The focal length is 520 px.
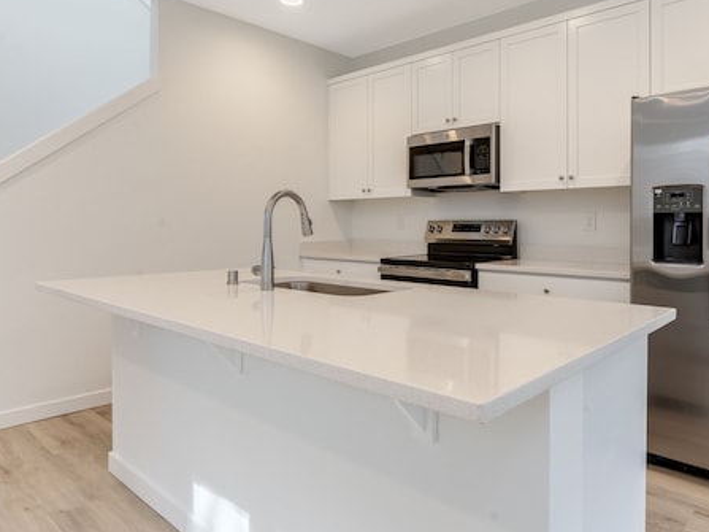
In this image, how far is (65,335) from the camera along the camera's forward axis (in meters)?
3.20

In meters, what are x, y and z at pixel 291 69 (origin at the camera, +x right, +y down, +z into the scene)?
(-0.51, -1.60, 4.15)

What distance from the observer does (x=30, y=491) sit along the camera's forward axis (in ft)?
7.53

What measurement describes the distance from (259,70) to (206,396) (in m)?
2.83

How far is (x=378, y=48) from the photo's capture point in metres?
4.41

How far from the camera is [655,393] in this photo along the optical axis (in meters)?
2.44

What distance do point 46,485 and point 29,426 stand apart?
831 millimetres

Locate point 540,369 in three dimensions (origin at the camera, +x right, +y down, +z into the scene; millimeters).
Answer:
(321, 176, 913)

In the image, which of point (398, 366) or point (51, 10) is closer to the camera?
point (398, 366)

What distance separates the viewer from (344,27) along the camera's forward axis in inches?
154

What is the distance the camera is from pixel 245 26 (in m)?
3.81

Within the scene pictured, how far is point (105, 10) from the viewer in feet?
13.6

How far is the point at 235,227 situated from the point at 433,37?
2.15 m

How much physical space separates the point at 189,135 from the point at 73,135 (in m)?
0.74

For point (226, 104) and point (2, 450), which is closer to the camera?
point (2, 450)

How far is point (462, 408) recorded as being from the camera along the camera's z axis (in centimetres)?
77

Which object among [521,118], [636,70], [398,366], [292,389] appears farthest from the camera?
[521,118]

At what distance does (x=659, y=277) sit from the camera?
2.37 meters

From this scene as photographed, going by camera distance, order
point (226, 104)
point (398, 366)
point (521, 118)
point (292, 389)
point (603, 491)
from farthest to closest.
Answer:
point (226, 104), point (521, 118), point (292, 389), point (603, 491), point (398, 366)

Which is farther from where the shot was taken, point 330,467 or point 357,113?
point 357,113

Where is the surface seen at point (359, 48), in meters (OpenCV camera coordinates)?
(0.04, -1.89, 4.42)

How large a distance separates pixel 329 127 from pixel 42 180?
2.25m

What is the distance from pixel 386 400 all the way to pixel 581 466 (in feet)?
1.45
